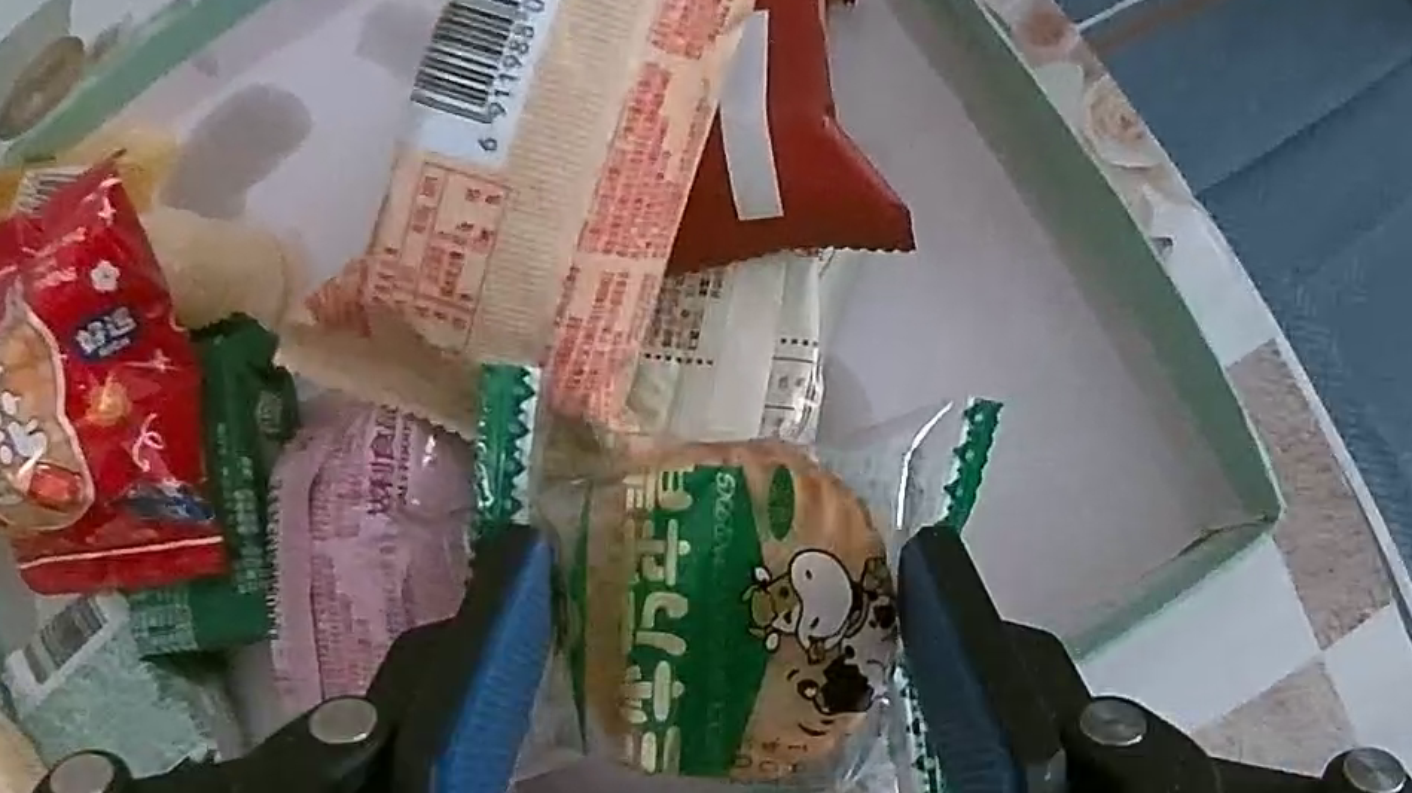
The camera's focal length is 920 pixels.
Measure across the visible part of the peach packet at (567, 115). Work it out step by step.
Physical size ≈ 4.3 cm
Opposite edges: (424, 58), (698, 168)
Size in pixels = sqrt((698 - 424)^2 + (168 - 58)^2) = 295 px
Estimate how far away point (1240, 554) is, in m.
0.125
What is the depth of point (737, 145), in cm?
15.0
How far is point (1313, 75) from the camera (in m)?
0.178
